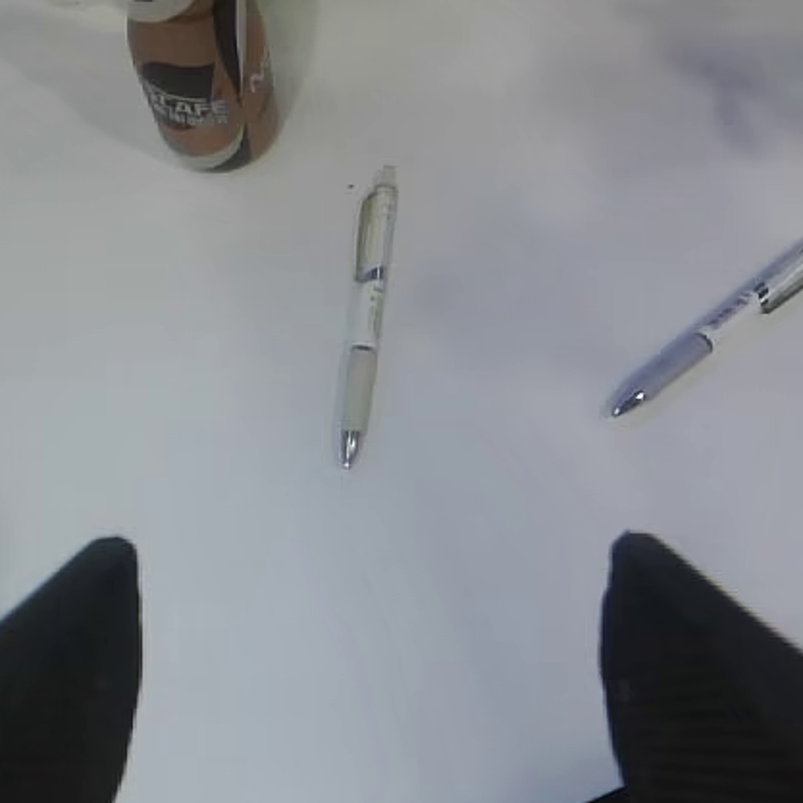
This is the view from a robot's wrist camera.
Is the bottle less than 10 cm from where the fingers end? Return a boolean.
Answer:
false
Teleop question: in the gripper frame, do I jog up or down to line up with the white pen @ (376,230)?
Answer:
down
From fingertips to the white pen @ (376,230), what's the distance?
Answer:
roughly 33.4 cm
